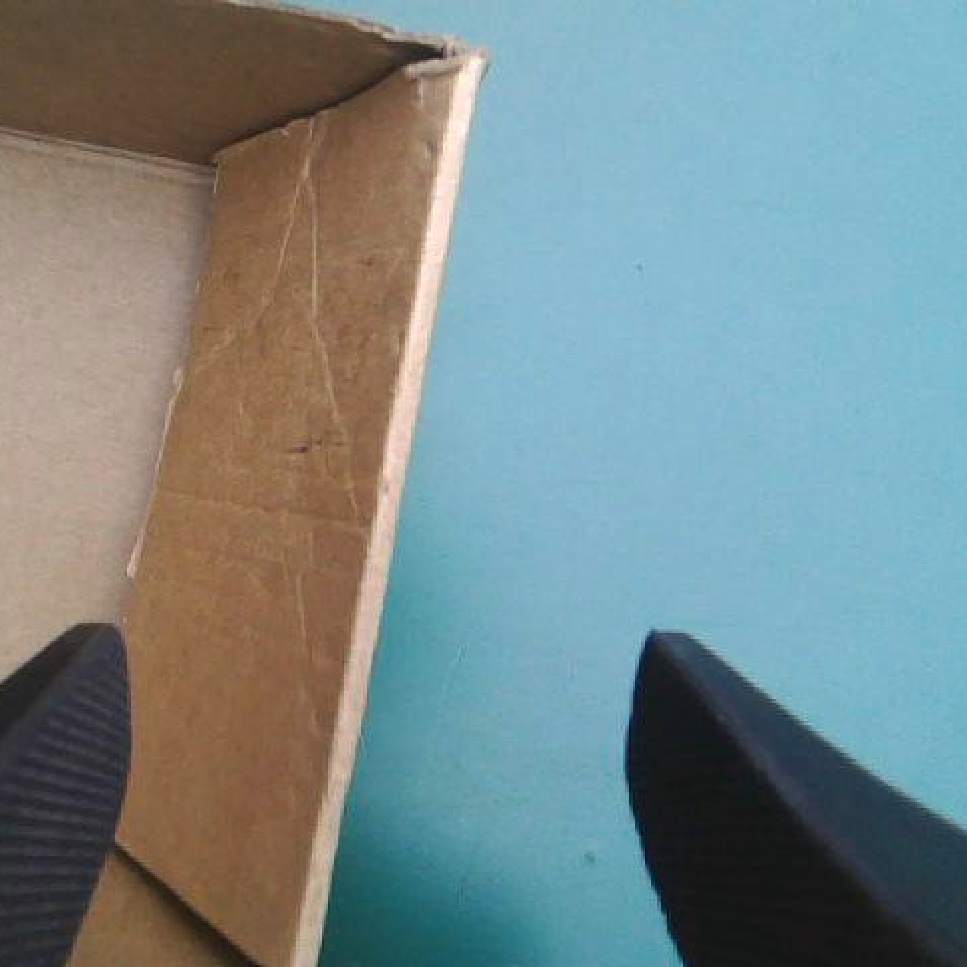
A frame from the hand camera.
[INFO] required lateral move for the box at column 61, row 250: left
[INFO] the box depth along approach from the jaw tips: 181 millimeters
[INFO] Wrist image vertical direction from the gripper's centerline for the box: up
